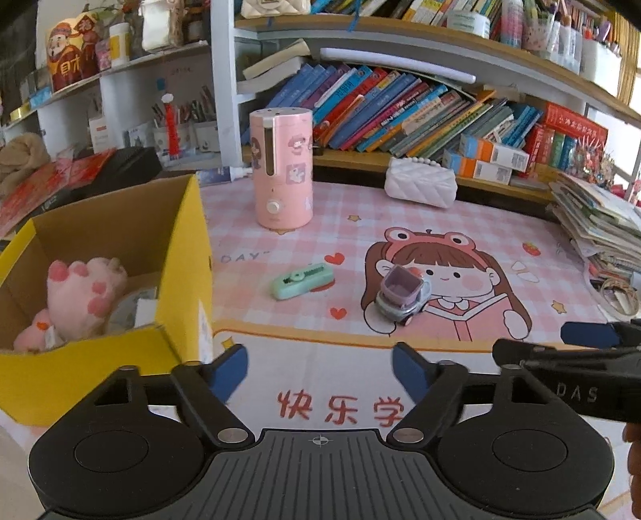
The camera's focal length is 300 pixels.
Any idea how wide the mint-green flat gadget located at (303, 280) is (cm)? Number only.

2.6

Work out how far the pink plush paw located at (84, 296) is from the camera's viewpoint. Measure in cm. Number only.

21.3

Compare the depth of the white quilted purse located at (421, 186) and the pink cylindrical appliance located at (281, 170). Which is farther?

white quilted purse

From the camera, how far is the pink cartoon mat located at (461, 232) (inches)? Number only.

17.0

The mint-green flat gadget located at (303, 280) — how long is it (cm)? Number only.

7.2

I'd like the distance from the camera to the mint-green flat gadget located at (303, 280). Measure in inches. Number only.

12.3

